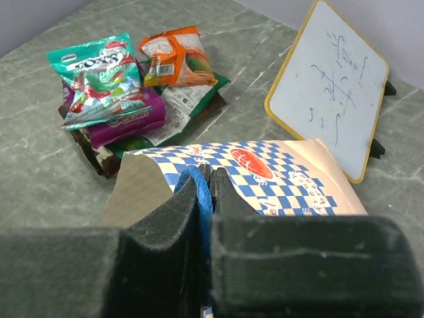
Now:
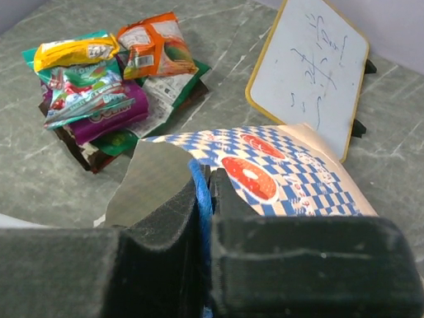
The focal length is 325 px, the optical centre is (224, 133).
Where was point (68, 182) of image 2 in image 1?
[80, 185]
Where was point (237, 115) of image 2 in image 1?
[253, 129]
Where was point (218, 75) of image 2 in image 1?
[236, 89]
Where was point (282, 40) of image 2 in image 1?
[303, 56]
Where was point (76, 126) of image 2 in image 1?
[93, 129]
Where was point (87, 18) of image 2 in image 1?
[111, 29]
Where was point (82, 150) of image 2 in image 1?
[96, 154]
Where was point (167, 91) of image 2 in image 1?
[185, 100]
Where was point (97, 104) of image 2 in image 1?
[114, 110]
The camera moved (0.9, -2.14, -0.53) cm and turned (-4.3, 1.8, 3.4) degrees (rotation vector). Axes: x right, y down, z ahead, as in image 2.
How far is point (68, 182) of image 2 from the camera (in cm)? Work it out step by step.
Same point in image 1: (80, 185)
Lens distortion: small
Without the rotation = (80, 185) rotated by (4.3, -1.8, -3.4) degrees = (72, 170)
Parallax in y = 170 - 182 = -12 px
Pixels from centre = 170 - 133 = 37 px
Depth = (focal length * move down - pixels from centre * move ahead) / parallax = (325 * (-2.14) - 37 * (-0.53)) / (-12) = (-695.5 - (-19.61)) / (-12) = -675.89 / (-12) = 56.3 cm
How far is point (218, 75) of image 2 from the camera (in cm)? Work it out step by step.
Same point in image 1: (236, 89)
Lens distortion: small
Without the rotation = (236, 89) rotated by (4.3, -1.8, -3.4) degrees = (222, 64)
Parallax in y = 64 - 75 = -11 px
Pixels from centre = 64 - 133 = -69 px
Depth = (focal length * move down - pixels from centre * move ahead) / parallax = (325 * (-2.14) - (-69) * (-0.53)) / (-11) = (-695.5 - 36.57) / (-11) = -732.07 / (-11) = 66.6 cm
